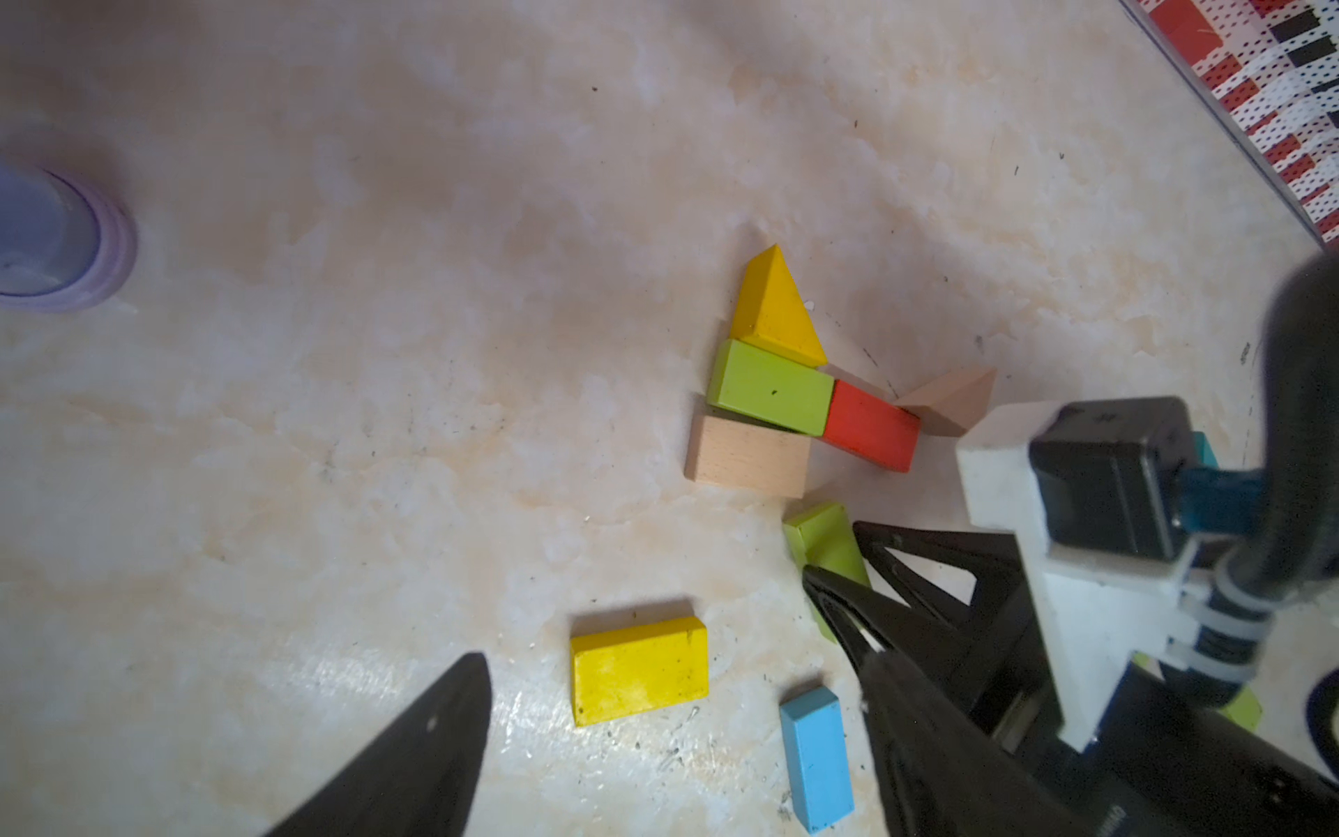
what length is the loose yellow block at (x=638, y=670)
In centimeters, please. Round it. 6cm
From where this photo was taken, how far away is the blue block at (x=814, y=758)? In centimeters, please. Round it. 23cm
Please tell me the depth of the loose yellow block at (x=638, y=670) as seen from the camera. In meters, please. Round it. 0.20m
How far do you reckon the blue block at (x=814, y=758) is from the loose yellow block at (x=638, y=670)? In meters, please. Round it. 0.11m
